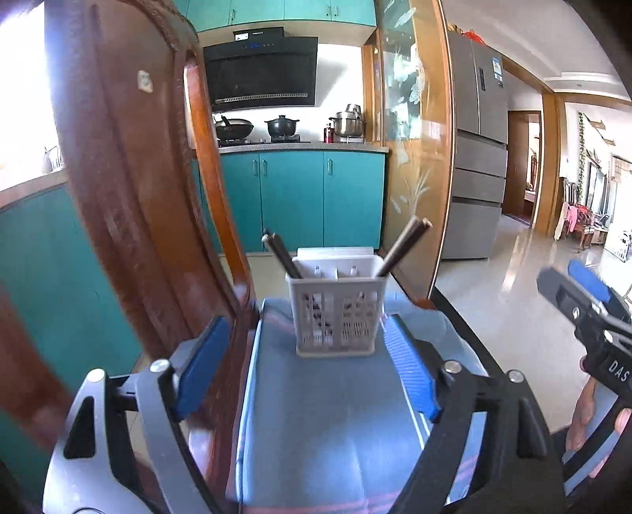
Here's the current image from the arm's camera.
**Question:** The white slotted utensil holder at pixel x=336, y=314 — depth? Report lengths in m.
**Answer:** 0.35m.

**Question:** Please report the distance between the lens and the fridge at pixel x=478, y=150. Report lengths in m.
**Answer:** 1.35m.

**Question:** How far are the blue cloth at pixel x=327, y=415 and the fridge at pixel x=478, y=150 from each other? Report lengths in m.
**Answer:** 1.94m.

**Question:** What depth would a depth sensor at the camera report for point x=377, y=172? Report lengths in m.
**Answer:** 1.58m.

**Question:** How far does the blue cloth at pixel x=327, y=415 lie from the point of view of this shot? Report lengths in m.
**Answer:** 0.28m.

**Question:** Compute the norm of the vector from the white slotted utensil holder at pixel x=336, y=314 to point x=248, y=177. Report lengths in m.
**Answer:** 1.41m.

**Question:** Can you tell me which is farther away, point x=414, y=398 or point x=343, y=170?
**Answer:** Point x=343, y=170.

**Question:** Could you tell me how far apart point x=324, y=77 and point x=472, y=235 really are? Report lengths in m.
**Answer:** 1.85m.

